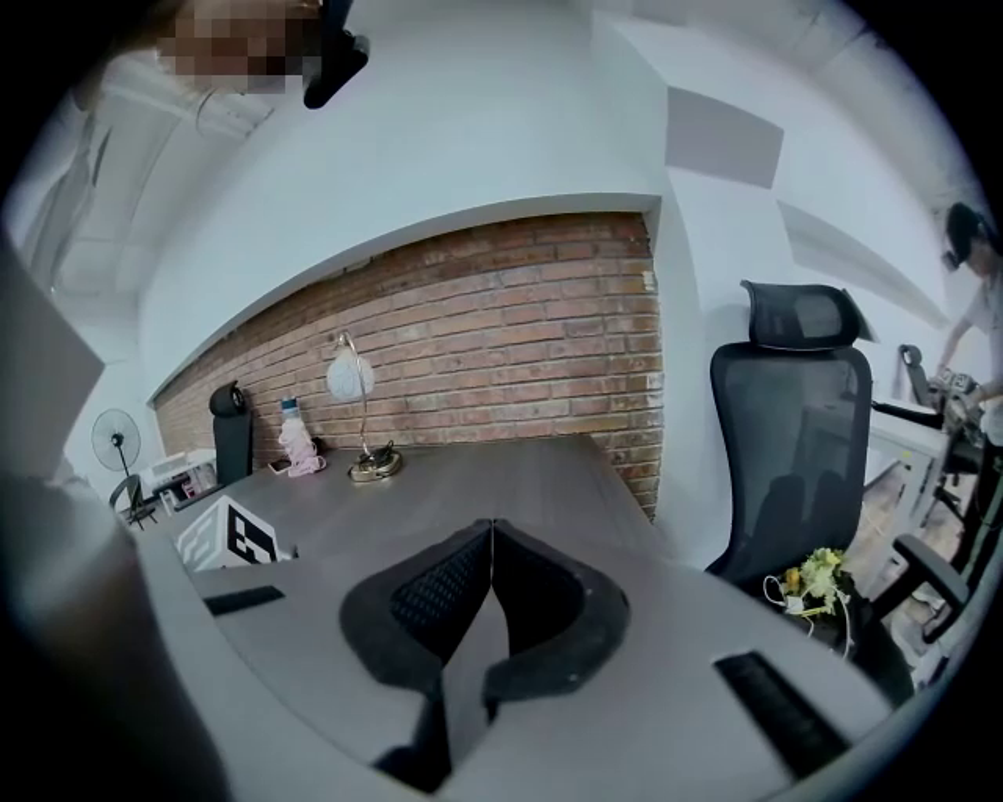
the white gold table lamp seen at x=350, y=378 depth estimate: 56 cm
